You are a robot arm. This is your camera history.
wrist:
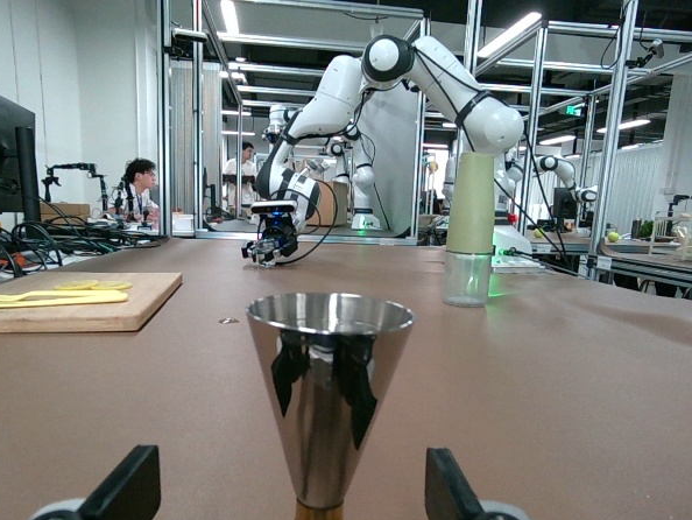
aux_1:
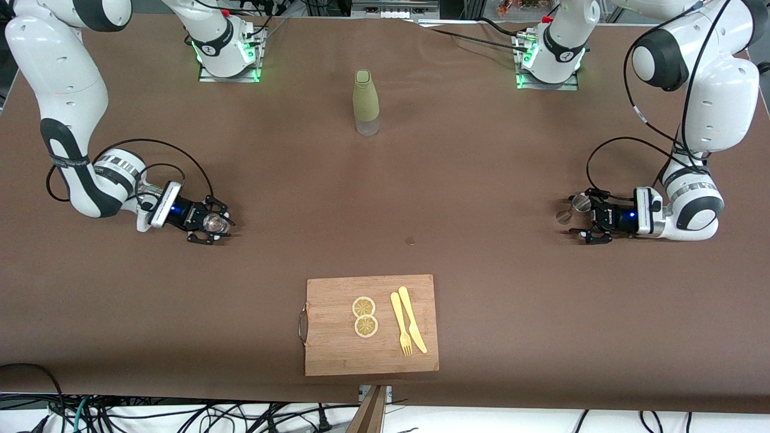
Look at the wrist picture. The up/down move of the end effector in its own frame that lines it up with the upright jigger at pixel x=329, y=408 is 0.034 m up.
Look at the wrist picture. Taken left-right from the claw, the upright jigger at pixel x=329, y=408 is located 0.012 m right.
